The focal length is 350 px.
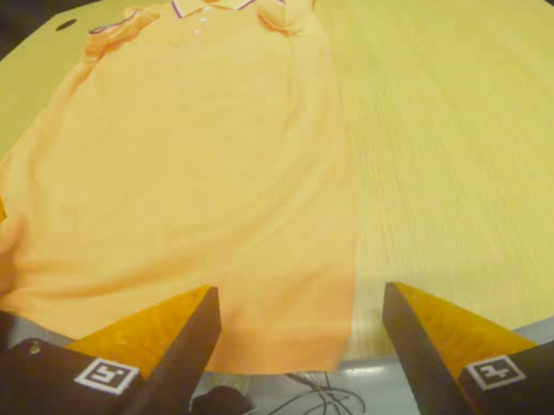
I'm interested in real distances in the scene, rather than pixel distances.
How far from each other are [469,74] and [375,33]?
129 mm

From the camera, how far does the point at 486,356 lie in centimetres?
8.2

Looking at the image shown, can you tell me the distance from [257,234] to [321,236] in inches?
1.53

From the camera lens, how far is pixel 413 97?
26.2cm

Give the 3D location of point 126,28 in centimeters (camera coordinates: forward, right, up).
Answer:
(38.3, -22.1, 27.3)

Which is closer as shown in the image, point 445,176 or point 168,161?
point 445,176

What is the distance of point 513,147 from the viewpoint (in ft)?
0.707

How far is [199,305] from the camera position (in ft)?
0.449

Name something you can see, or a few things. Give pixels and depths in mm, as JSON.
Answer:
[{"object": "shirt", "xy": [193, 149], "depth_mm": 261}]

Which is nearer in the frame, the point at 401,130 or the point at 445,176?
the point at 445,176

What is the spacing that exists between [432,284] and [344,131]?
5.64 inches

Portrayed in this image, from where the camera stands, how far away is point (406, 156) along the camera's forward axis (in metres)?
0.228

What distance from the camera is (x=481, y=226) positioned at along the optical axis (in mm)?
187

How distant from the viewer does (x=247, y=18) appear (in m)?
0.392

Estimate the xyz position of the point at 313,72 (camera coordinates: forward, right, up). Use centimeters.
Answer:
(29.8, 3.4, 14.5)

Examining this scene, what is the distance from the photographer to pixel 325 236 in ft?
0.667

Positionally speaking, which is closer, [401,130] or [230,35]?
[401,130]

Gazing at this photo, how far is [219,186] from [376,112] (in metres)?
0.141
